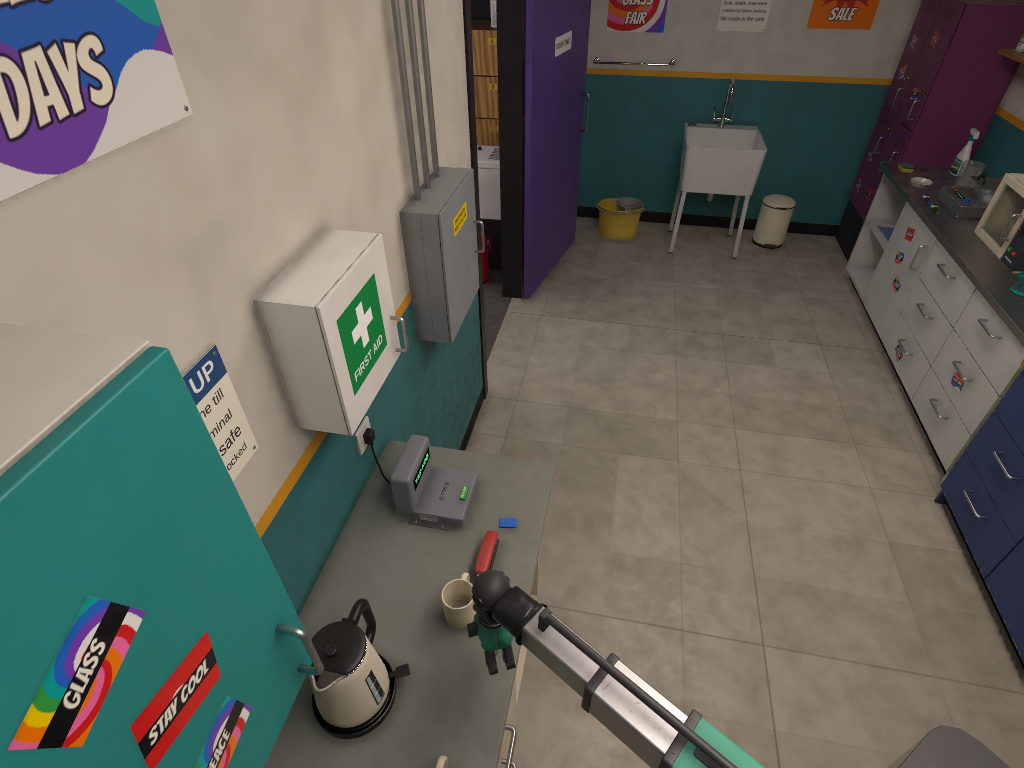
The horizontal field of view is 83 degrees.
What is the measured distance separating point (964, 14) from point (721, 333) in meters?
2.25

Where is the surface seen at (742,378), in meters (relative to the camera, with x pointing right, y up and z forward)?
(1.394, 0.033, 3.480)

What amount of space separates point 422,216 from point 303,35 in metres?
0.64

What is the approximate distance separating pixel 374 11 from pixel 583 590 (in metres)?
2.15

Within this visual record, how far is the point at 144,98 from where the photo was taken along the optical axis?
80.3 centimetres

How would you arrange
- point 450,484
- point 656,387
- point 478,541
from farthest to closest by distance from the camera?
1. point 656,387
2. point 450,484
3. point 478,541

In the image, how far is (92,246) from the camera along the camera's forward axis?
0.76 metres

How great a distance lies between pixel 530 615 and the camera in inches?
39.73

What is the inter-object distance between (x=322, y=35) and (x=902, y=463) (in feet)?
10.40

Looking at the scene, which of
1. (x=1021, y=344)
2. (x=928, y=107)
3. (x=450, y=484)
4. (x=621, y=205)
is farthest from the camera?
(x=621, y=205)

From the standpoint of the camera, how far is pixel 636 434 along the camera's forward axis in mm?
3122

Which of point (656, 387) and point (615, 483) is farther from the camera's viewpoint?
point (656, 387)

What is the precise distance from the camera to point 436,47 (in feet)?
6.25

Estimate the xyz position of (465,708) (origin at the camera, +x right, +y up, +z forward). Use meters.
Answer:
(-0.102, -0.714, 1.266)

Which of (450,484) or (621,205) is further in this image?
(621,205)

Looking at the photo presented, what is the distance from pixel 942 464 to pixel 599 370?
180.0 centimetres

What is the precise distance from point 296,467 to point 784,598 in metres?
2.05

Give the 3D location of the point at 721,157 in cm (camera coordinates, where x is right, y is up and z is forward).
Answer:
(151.1, 163.4, 415.2)

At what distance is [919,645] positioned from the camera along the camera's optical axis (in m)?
2.23

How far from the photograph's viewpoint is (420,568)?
60.38 inches

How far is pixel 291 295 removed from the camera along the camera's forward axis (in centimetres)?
111.2

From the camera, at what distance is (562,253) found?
4655 mm
